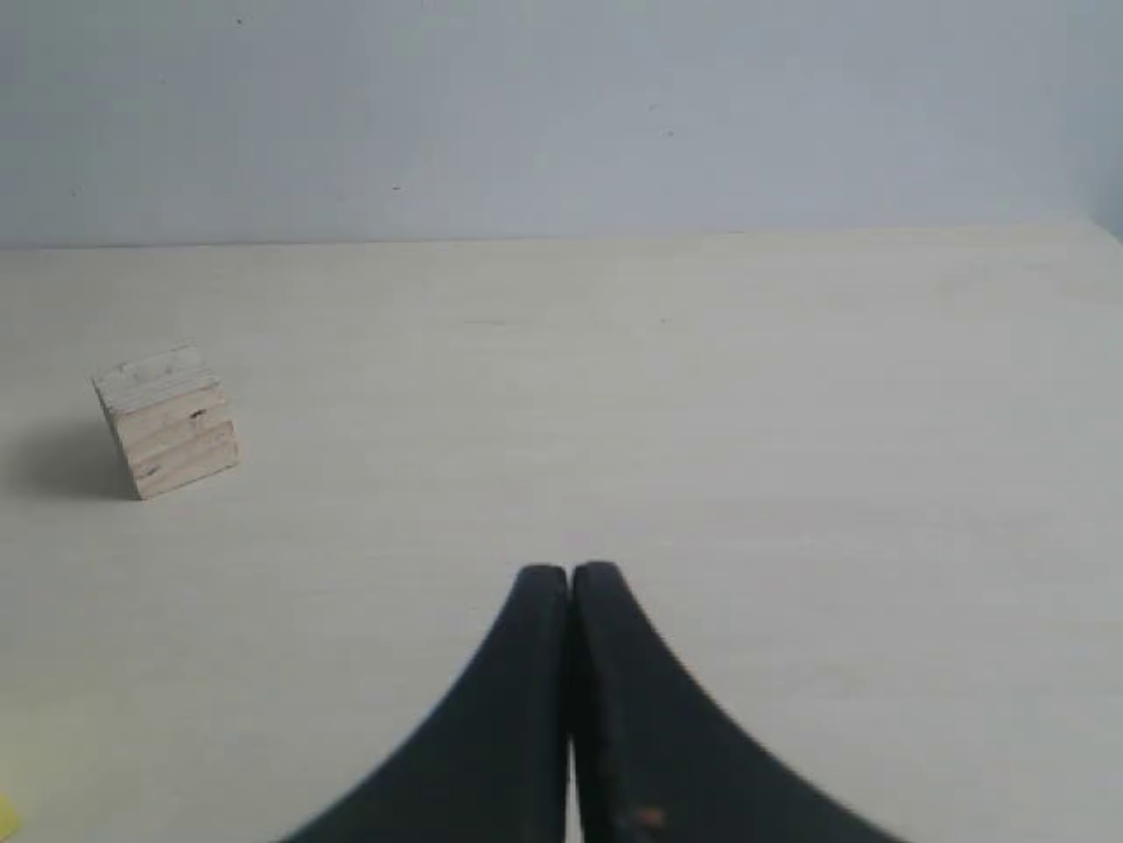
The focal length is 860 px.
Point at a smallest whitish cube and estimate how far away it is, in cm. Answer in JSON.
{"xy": [165, 404], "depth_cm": 41.2}
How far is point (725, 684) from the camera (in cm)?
33.0
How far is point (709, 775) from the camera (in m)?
0.070
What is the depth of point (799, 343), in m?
0.552
